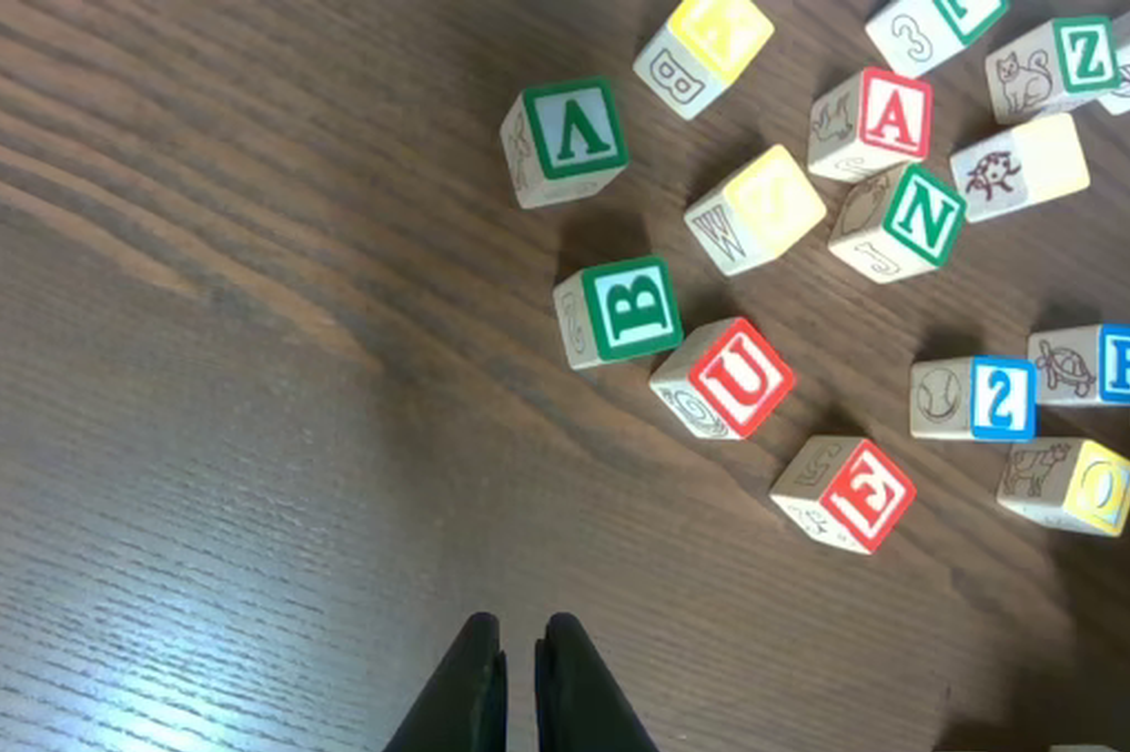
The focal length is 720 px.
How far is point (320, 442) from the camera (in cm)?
23.5
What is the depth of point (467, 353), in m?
0.248
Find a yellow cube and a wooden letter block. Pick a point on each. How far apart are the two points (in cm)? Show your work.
Yellow cube: pixel (762, 209), depth ≈ 24.3 cm
Wooden letter block: pixel (565, 143), depth ≈ 22.7 cm
Offset in the image plane ≈ 7.0 cm
Depth offset = 24.3 - 22.7 = 1.6 cm
Distance = √(offset in the image plane² + depth offset²) = √(7.0² + 1.6²) = 7.2 cm
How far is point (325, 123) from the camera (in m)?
0.239
